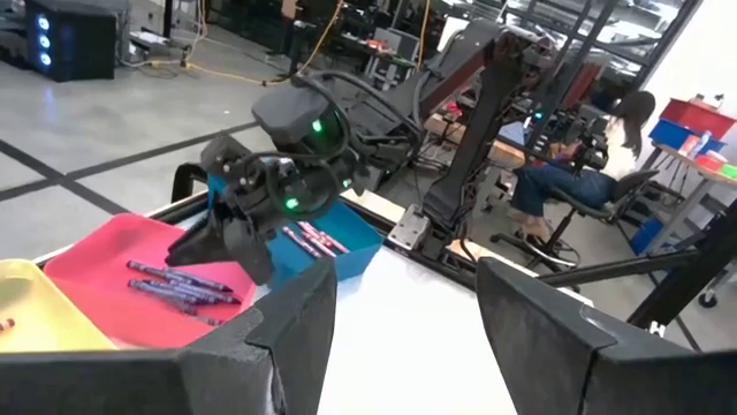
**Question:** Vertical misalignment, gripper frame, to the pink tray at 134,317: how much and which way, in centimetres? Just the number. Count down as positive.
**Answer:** +17.6

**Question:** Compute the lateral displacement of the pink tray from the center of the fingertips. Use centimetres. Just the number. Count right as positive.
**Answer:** -25.5

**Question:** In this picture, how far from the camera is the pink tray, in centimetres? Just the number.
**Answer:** 37.9

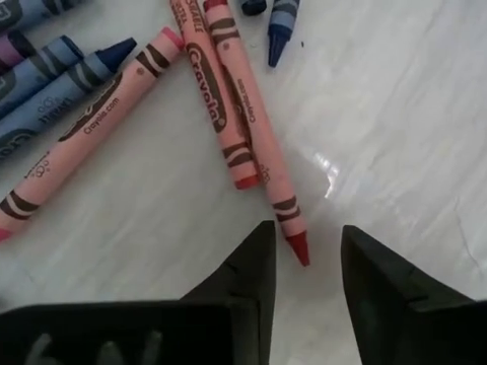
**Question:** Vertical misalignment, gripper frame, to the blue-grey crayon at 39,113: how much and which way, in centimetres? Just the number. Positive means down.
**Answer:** -4.1

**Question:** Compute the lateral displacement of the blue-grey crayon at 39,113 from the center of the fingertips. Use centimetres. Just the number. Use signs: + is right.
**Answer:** -8.2

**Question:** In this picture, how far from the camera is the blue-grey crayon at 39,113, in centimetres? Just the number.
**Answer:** 9.8

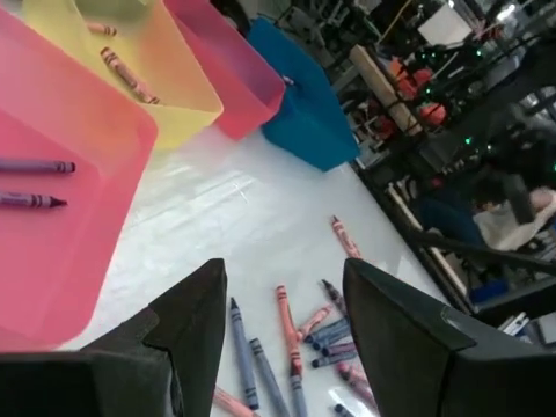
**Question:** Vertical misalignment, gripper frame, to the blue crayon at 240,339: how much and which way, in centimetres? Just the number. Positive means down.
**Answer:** +15.5

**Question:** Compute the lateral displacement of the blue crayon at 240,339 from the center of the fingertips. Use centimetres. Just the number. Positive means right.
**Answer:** -1.9

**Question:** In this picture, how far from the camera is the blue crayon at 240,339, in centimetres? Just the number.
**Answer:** 31.8

